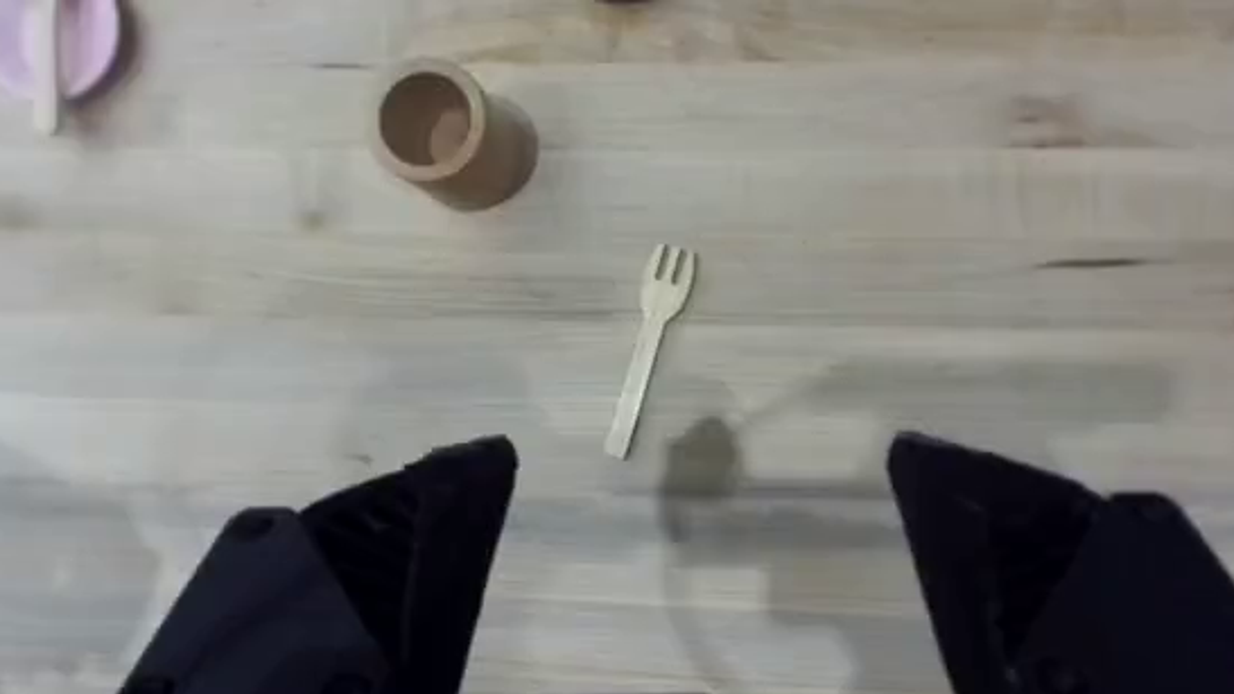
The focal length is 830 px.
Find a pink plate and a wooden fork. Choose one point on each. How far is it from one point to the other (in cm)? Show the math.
Pink plate: at (93, 37), depth ≈ 45.1 cm
Wooden fork: at (647, 351), depth ≈ 42.3 cm
Gap in the image plane ≈ 35.0 cm
Depth gap = 45.1 - 42.3 = 2.8 cm
Distance = √(gap in the image plane² + depth gap²) = √(35.0² + 2.8²) = 35.1 cm
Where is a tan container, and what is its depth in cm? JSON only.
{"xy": [446, 129], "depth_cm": 41.9}
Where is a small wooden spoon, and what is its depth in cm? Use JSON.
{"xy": [46, 55], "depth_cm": 45.1}
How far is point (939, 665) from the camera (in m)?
0.408
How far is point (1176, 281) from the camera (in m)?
0.404
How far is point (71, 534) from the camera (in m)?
0.453
